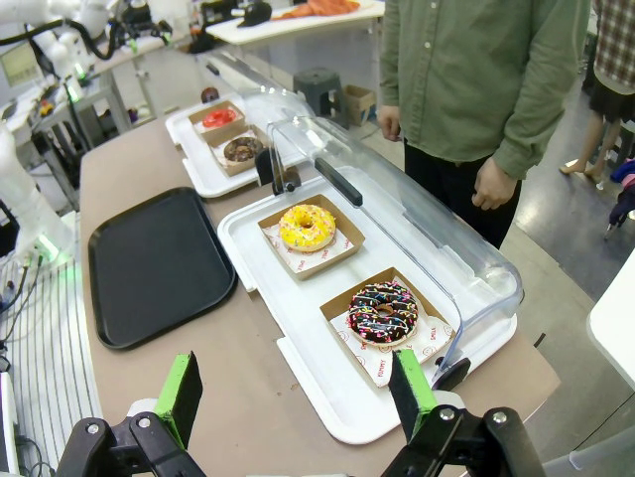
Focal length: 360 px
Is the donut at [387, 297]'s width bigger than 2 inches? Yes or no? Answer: Yes
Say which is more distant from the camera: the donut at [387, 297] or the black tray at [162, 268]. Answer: The black tray
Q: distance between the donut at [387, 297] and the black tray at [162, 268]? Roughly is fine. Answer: 40 centimetres
